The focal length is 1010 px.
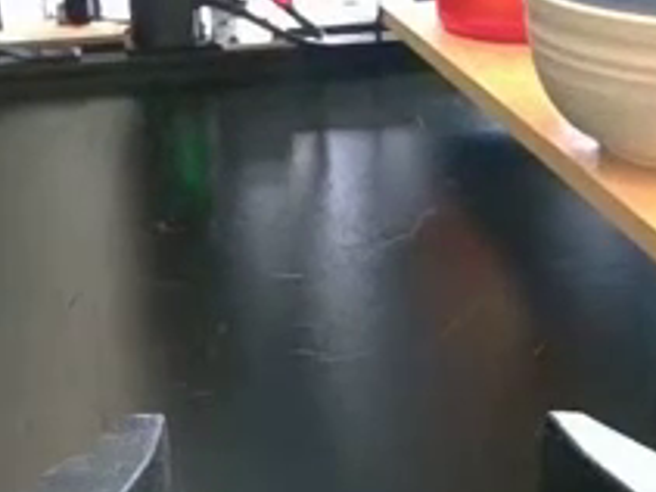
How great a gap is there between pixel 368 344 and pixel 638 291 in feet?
0.42

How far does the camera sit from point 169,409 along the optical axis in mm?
371

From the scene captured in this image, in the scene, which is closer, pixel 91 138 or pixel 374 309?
pixel 374 309

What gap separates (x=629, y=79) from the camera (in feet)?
1.35

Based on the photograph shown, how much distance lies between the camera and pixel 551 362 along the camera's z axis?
394mm

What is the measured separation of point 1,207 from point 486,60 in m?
0.28

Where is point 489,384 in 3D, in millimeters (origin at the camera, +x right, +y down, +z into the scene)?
(60, 52, 382)

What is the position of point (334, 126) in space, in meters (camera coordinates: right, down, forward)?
(0.003, -0.076, 0.656)

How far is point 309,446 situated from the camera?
1.145 ft

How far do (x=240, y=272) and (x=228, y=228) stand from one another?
0.05 m

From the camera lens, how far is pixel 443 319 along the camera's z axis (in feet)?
1.41

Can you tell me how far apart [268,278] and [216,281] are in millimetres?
24

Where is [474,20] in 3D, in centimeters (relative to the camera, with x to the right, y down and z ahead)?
(8.8, -13.6, 62.9)

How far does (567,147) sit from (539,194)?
0.09 metres

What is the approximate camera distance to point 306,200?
546 mm

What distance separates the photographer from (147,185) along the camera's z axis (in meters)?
0.57

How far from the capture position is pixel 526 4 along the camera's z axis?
1.440 feet

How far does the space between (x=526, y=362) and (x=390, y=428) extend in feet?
0.23

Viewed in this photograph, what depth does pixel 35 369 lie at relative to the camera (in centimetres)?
39.8
